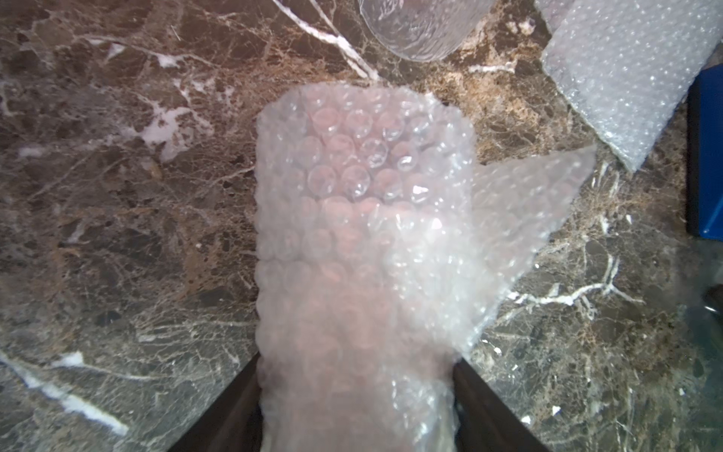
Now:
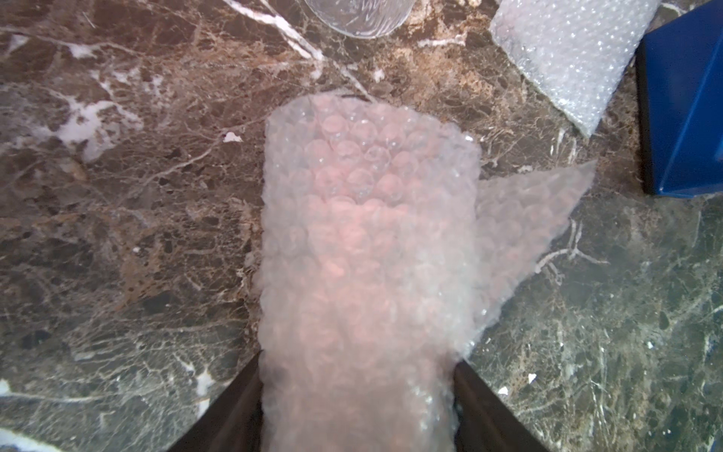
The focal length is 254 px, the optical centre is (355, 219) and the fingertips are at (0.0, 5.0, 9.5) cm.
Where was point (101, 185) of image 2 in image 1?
[173, 183]
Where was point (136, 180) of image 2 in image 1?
[204, 181]
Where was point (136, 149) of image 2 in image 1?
[206, 153]
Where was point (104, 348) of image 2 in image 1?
[163, 333]
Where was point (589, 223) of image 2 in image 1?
[627, 259]
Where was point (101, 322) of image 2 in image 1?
[163, 309]
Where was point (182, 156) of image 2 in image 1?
[245, 162]
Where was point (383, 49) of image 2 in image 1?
[434, 73]
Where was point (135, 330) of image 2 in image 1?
[191, 320]
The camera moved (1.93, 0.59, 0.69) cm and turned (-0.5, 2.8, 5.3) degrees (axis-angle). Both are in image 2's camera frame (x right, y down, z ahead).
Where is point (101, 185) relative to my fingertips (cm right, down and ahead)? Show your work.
In image 1: (173, 183)
Lens distortion: small
Corrected for the turn = (173, 183) rotated by (0.5, -2.8, -5.3) degrees = (151, 198)
Disparity in x = 151 - 101 = 50 px
Pixels from centre = 151 - 355 = -204 px
Depth = (focal length × move right - pixels from centre × move ahead) / disparity = (254 × 1.93 - (-204) × 0.69) / 50 = (490.22 - (-140.76)) / 50 = 630.98 / 50 = 12.6 cm
Right of the camera = (x - centre x) × depth / focal length = (101 - 355) × 12.6 / 254 = -12.6 cm
Down from the camera = (y - centre y) × depth / focal length = (185 - 219) × 12.6 / 254 = -1.7 cm
From the fingertips = (right, down, depth) - fingertips = (-12.6, -1.7, 12.6) - (0.0, 5.0, 9.5) = (-12.6, -6.7, 3.1) cm
Is that point where the fingertips would close? no
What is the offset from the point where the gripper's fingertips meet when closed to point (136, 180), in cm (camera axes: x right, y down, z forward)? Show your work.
In image 1: (204, 181)
Lens distortion: small
Corrected for the turn = (204, 181) rotated by (0.5, -2.8, -5.3) degrees = (183, 193)
Disparity in x = 183 - 136 = 47 px
Pixels from centre = 183 - 355 = -172 px
Depth = (focal length × move right - pixels from centre × move ahead) / disparity = (254 × 1.93 - (-172) × 0.69) / 47 = (490.22 - (-118.68)) / 47 = 608.9 / 47 = 13.0 cm
Right of the camera = (x - centre x) × depth / focal length = (136 - 355) × 13.0 / 254 = -11.2 cm
Down from the camera = (y - centre y) × depth / focal length = (180 - 219) × 13.0 / 254 = -2.0 cm
From the fingertips = (right, down, depth) - fingertips = (-11.2, -2.0, 13.0) - (0.0, 5.0, 9.5) = (-11.2, -7.0, 3.5) cm
Is that point where the fingertips would close? no
